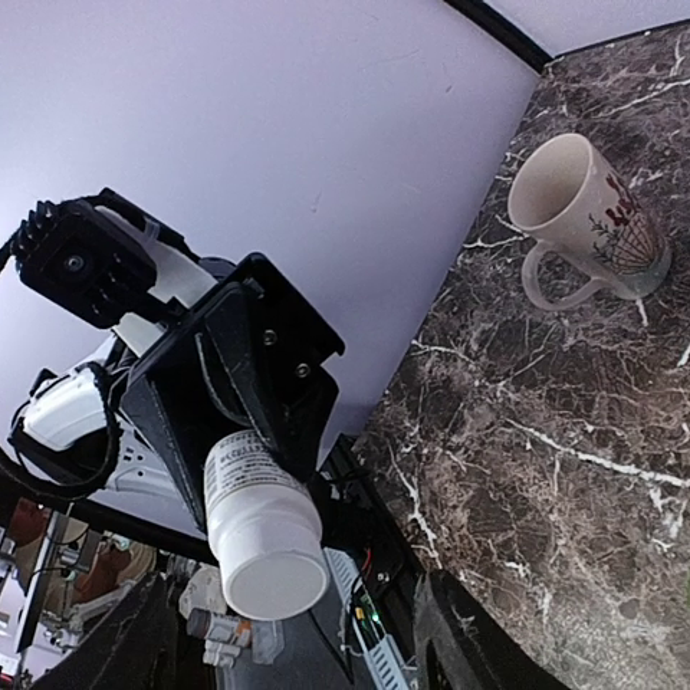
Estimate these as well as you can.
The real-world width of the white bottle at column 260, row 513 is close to 3.1 cm.
